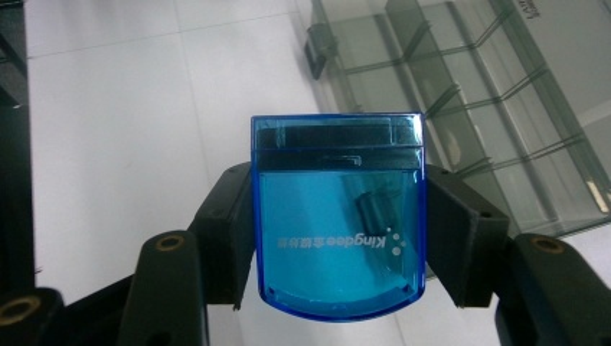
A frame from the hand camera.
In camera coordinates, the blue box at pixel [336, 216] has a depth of 8 cm.
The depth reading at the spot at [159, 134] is 21 cm.
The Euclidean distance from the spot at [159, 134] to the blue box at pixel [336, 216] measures 17 cm.
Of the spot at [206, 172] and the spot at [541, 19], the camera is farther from the spot at [541, 19].
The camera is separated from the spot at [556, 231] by 18 cm.
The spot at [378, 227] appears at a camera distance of 8 cm.
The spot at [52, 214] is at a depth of 19 cm.
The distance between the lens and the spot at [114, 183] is 20 cm.
